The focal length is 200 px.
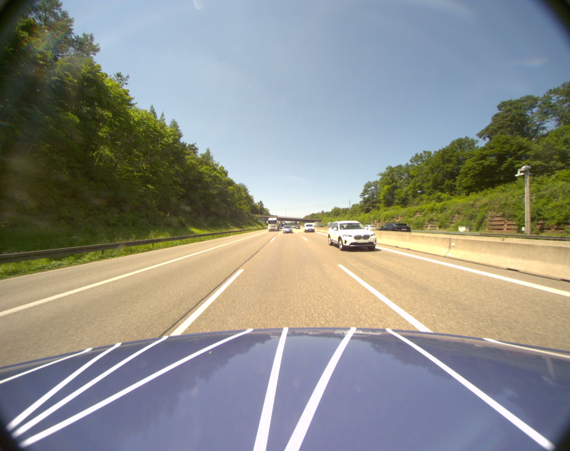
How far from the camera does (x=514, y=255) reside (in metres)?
5.81

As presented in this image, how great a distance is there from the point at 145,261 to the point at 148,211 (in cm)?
1938

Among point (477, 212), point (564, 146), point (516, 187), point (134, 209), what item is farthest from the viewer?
point (564, 146)

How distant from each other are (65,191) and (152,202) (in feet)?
43.6

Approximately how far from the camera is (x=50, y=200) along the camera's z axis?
46.3 ft

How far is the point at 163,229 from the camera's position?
21.6 m

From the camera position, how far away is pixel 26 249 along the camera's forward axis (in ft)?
31.1

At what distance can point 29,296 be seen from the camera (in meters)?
5.25

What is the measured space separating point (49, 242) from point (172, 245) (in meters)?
6.74

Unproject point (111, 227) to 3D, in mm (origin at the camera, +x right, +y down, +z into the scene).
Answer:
(-14359, -22, 16454)

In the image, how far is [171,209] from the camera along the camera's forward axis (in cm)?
3218

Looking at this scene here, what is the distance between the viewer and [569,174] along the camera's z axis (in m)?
22.2

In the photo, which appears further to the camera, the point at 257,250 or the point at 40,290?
the point at 257,250

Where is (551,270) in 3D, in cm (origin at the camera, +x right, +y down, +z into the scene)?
(657, 104, 495)

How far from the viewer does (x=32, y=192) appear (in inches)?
551

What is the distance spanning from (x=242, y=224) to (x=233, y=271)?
58.2m

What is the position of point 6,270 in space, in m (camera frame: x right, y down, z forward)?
(-10.19, 1.55, 7.30)

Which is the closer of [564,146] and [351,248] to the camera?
[351,248]

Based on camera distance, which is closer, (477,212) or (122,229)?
(122,229)

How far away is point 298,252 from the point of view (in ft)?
38.9

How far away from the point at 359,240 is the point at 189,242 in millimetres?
15651

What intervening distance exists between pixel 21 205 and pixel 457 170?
81622 millimetres

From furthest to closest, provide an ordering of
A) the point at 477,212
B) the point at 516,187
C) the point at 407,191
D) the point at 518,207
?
the point at 407,191 → the point at 477,212 → the point at 516,187 → the point at 518,207
